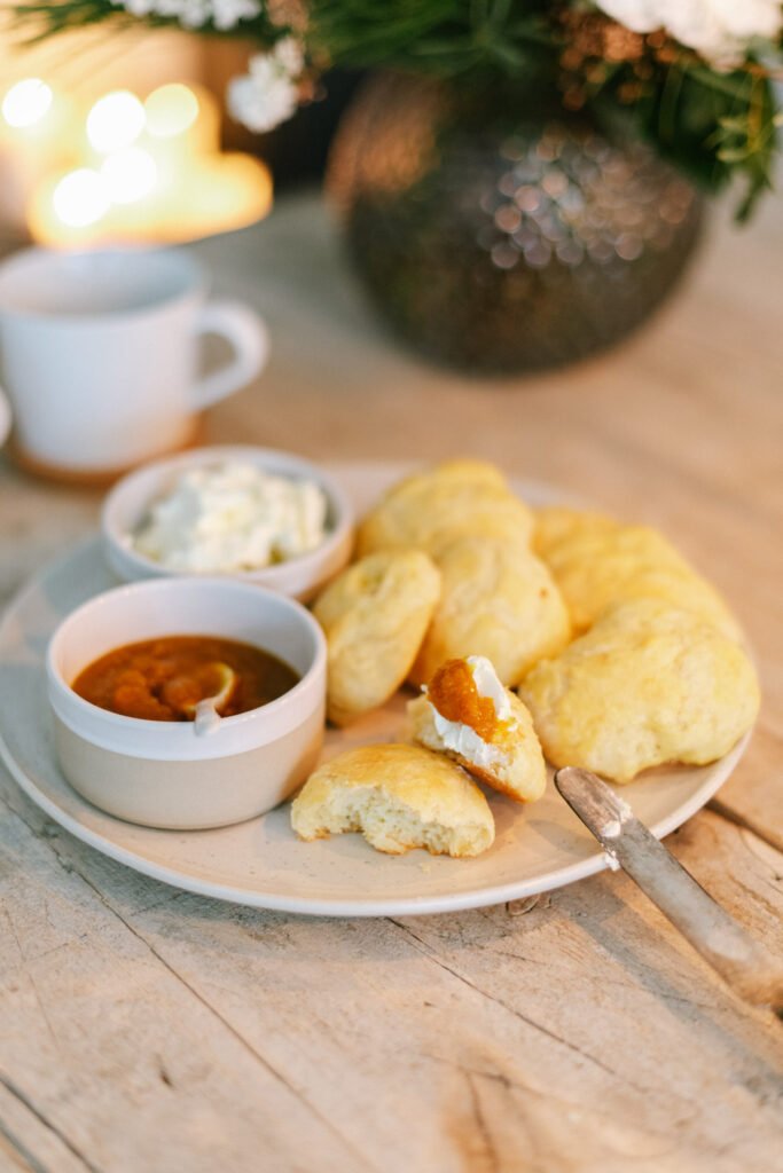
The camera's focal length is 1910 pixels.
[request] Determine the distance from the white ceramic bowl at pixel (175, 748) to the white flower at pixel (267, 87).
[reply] 28.3 centimetres
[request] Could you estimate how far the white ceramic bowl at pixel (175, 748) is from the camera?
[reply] 59.8 centimetres
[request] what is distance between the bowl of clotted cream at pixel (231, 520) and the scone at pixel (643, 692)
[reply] 17.0 centimetres
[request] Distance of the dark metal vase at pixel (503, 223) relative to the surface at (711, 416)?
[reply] 14.1 centimetres
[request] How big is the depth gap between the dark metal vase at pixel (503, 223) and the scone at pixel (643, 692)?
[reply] 21.4 centimetres
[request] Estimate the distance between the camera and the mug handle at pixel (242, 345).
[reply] 82.0 centimetres
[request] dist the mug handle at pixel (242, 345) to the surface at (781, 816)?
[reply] 31.7 centimetres
